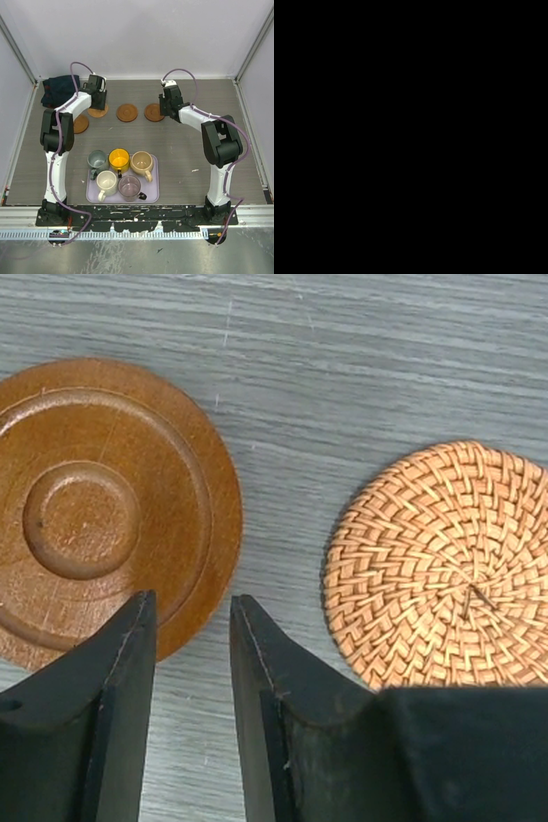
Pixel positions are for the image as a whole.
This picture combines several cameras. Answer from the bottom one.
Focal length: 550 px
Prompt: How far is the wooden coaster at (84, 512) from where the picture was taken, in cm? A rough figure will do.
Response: 18 cm.

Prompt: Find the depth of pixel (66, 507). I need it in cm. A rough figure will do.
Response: 18 cm.

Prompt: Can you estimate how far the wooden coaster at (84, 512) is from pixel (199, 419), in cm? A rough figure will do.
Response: 5 cm.

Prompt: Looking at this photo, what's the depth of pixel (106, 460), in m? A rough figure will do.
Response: 0.18 m.

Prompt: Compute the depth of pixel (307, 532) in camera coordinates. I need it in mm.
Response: 197 mm.

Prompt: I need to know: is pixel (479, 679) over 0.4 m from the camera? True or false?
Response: False.

